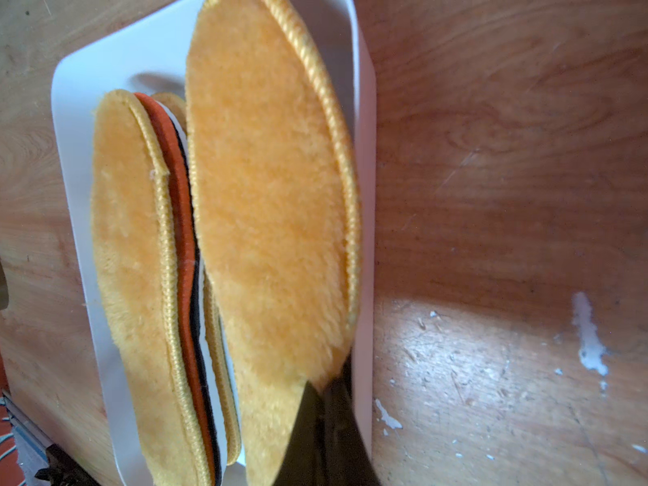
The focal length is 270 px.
proximity winner the spot at pixel (374,338) vs the spot at pixel (1,135): the spot at pixel (374,338)
Euclidean distance the spot at pixel (1,135) to the spot at pixel (572,241): 51.1 centimeters
the spot at pixel (497,326) z-depth: 10.8 centimeters
proximity winner the spot at pixel (11,116) vs the spot at pixel (572,241): the spot at pixel (572,241)
